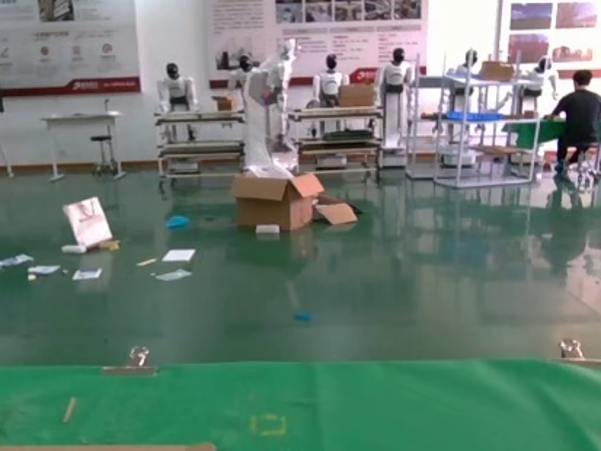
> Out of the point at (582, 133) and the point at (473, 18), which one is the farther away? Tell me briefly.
Looks like the point at (473, 18).
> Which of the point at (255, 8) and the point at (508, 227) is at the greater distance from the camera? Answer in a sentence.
It would be the point at (255, 8).
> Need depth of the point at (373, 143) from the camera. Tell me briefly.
About 6.70 meters.
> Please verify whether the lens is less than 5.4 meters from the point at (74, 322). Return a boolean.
True
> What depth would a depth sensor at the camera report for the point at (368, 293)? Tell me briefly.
Roughly 3.50 meters.
